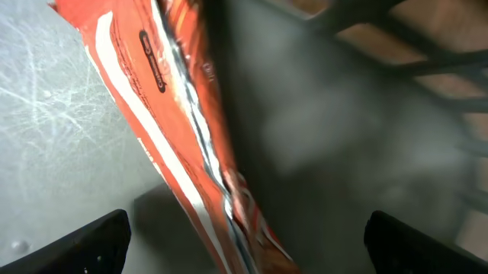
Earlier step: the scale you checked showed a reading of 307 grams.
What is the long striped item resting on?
A grey surface
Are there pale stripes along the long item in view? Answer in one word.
Yes
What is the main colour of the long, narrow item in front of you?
It is mainly orange-red.
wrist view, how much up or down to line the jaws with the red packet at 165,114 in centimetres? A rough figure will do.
up by 4
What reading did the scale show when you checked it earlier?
The scale showed 307 grams.
